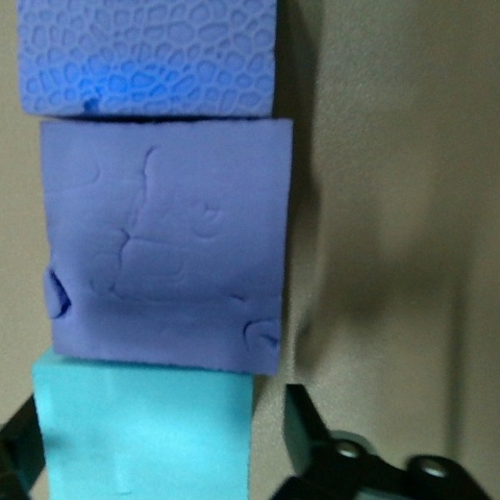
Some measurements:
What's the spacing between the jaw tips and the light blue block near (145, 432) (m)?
It's 0.056 metres.

